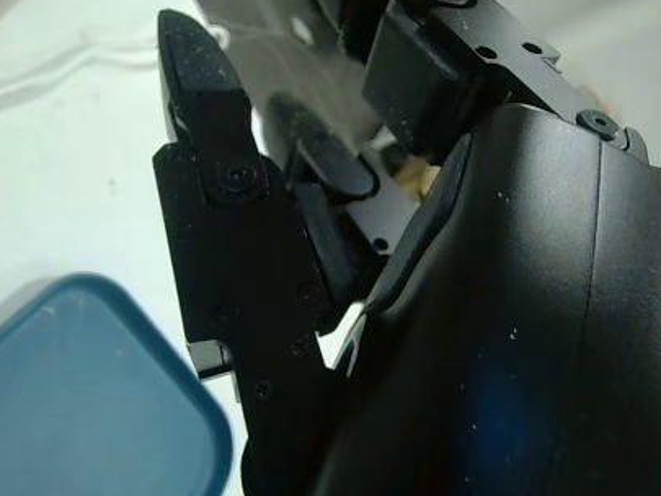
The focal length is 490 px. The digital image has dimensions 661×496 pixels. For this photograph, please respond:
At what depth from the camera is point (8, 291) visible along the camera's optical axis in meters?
0.253

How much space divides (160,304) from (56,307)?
75 millimetres

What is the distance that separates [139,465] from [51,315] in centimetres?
9.7

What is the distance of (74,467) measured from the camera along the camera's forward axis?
0.829 feet

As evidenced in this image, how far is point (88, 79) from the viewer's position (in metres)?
0.341

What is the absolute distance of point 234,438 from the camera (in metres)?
0.343

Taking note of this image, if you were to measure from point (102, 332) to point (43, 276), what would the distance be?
0.044m

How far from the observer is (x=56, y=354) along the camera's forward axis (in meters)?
0.260

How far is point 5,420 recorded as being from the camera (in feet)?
0.758

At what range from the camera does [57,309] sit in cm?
26.8

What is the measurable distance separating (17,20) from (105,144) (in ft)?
0.293

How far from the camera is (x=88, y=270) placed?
0.973 feet

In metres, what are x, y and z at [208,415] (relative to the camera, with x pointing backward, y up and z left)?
(-0.337, -0.111, 0.082)

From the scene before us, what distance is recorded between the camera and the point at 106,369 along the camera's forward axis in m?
0.283

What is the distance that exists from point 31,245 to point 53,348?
0.188 feet

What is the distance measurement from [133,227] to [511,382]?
32.0 centimetres

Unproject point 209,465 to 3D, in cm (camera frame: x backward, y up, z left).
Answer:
(-32.8, -14.0, 7.8)

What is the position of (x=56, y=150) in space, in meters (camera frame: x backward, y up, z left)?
(-0.301, 0.060, 0.168)
